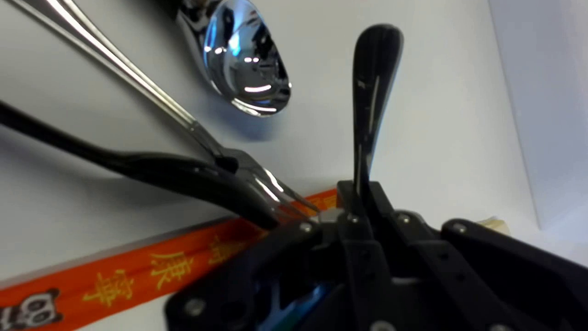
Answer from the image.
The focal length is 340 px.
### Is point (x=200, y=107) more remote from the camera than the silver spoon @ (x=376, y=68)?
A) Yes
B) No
A

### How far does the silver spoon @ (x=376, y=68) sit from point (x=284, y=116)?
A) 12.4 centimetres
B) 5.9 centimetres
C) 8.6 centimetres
C

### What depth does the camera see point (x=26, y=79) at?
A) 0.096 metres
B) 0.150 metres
B

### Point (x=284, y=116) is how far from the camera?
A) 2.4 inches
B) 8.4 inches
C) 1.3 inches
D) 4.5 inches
B

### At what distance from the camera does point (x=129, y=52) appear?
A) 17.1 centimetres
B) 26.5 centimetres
A

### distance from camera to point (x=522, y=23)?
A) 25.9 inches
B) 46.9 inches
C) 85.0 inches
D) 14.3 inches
D

